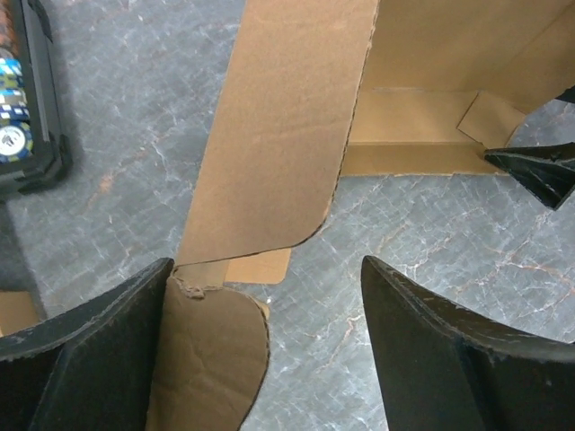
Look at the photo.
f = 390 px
How much farther forward along the gripper's axis is the box at pixel x=463, y=63 than the fingertips? Tell me briefly.

Approx. 0.251 metres.

gripper has to go left to reach the box at pixel x=463, y=63? True or false?

false

